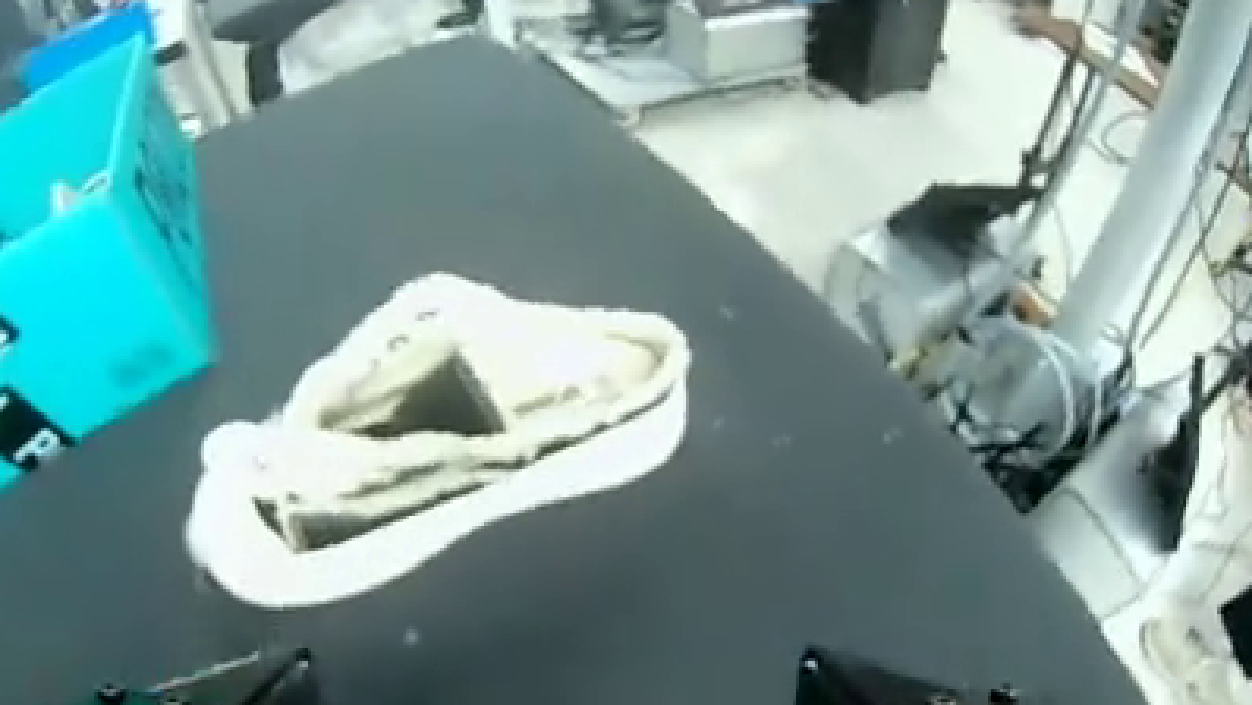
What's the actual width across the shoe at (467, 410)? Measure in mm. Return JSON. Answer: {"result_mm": 115}
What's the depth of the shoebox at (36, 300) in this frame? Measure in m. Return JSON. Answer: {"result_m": 0.306}
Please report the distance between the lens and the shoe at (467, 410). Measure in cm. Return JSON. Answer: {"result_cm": 30.0}
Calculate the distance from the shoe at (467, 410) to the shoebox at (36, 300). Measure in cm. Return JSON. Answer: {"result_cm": 28.1}
